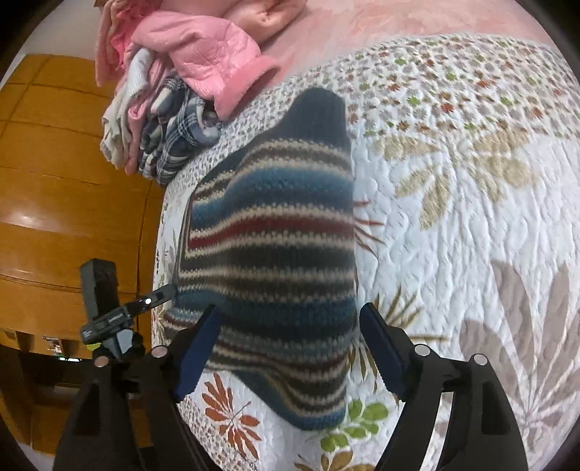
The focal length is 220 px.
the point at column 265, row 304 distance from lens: 143 millimetres
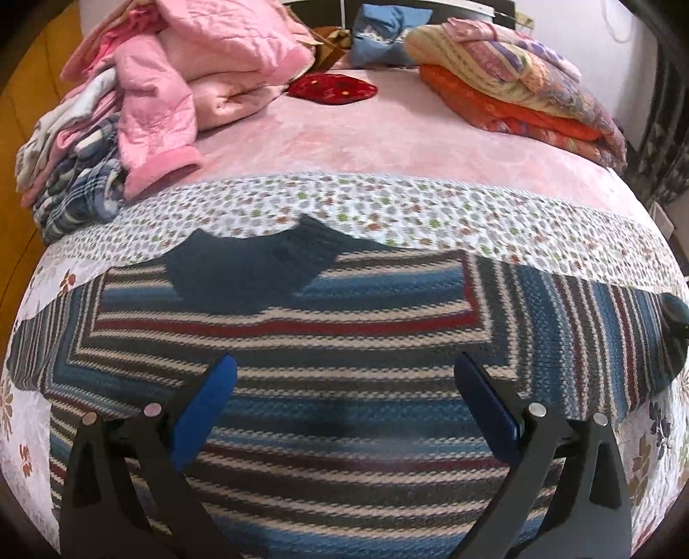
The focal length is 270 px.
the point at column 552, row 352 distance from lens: 158 millimetres
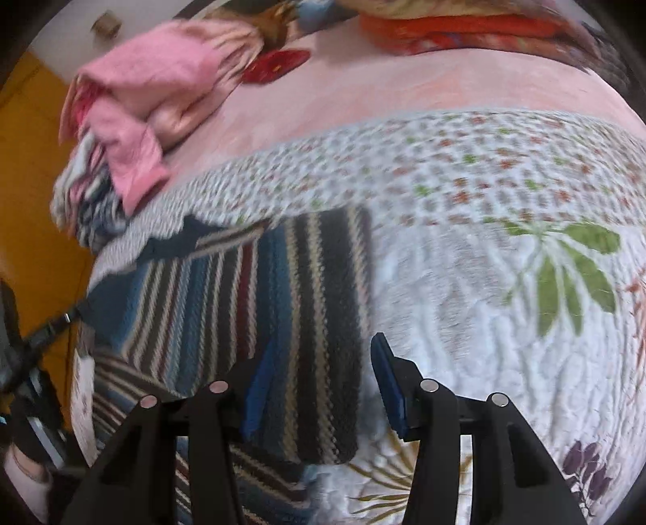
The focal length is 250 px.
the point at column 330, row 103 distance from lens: 303 millimetres
